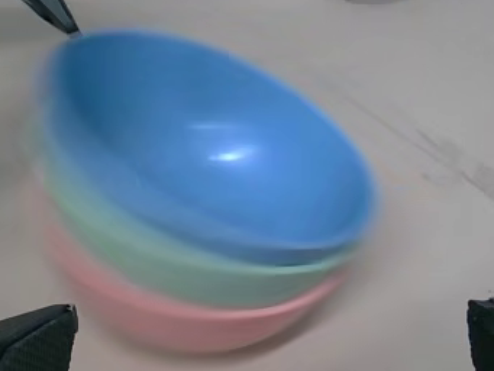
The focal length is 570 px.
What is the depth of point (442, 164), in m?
0.390
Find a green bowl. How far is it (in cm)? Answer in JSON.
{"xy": [191, 274], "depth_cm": 19.4}
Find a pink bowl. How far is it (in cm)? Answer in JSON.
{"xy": [157, 321], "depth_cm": 21.1}
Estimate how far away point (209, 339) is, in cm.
21.8
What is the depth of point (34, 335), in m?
0.082
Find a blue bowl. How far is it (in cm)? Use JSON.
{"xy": [236, 193], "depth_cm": 29.1}
